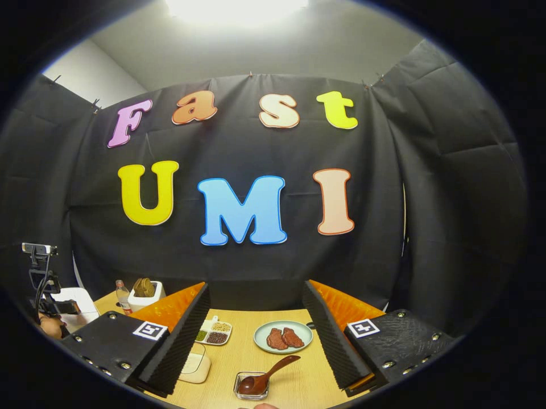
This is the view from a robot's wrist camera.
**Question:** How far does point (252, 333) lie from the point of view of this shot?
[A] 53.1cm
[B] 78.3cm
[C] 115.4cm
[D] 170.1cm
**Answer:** [A] 53.1cm

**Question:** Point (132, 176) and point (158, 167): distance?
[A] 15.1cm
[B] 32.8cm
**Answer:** [A] 15.1cm

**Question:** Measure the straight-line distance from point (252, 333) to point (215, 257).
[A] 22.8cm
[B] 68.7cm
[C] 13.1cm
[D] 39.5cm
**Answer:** [D] 39.5cm

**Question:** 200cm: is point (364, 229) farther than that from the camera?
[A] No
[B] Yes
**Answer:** [A] No

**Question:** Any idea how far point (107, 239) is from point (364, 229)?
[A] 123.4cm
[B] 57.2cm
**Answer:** [A] 123.4cm

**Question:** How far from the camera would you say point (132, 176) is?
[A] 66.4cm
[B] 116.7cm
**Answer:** [A] 66.4cm

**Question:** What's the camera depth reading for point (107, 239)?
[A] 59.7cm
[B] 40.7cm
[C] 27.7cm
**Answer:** [A] 59.7cm

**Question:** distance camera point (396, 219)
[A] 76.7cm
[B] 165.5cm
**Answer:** [A] 76.7cm

